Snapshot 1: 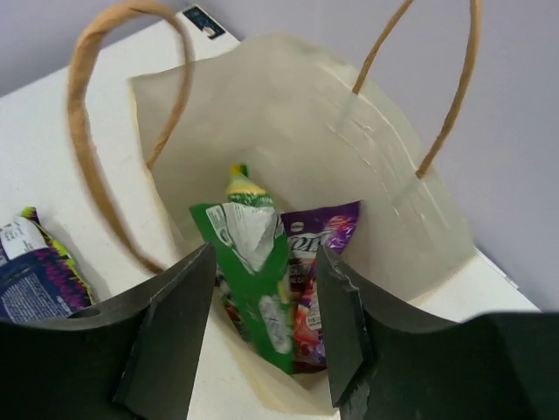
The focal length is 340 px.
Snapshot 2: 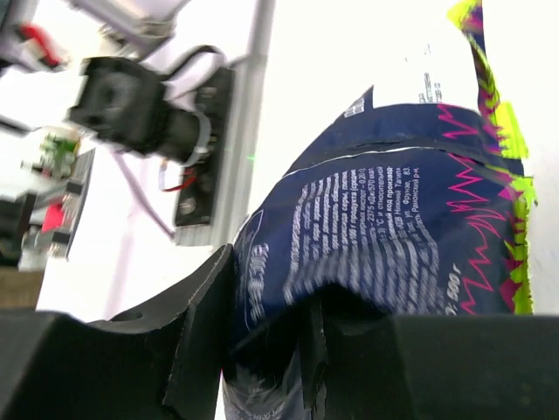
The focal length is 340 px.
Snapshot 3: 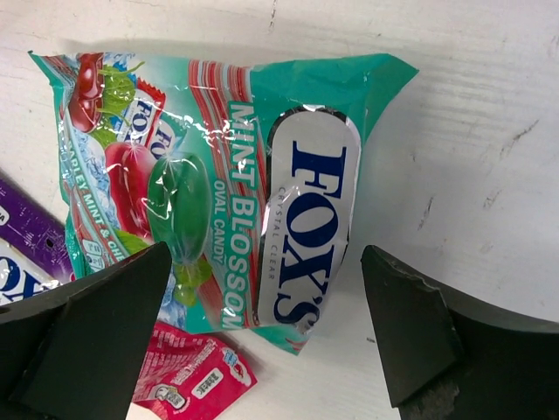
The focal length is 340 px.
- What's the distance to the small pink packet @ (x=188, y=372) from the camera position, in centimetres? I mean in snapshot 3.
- Around 20.5 cm
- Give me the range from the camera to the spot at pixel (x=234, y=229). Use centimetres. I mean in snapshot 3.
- Around 13.8 cm
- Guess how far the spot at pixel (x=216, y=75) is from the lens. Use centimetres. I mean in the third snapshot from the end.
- Around 24.1 cm
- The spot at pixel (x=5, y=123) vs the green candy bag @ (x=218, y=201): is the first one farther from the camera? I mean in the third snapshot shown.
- Yep
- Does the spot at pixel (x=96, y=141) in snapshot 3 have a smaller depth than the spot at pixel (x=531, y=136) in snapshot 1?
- Yep
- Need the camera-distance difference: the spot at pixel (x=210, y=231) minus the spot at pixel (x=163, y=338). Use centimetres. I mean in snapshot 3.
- Around -4.1 cm
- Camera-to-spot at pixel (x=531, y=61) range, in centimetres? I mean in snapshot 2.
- Around 20.8 cm
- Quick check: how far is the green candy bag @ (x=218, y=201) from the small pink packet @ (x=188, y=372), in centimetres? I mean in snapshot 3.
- Around 12.5 cm
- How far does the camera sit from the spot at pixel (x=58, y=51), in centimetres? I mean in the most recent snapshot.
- Around 16.9 cm
